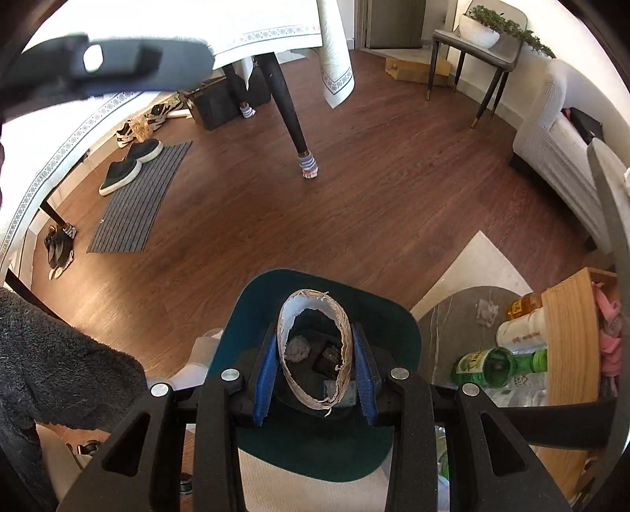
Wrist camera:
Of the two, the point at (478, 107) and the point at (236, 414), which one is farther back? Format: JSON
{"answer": "point at (478, 107)"}
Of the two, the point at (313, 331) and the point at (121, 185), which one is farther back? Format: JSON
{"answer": "point at (121, 185)"}
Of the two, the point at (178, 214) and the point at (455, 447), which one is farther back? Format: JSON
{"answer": "point at (178, 214)"}
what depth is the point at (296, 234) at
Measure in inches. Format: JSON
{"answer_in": 25.3}
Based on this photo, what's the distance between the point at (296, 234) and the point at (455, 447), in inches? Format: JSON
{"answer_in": 24.3}
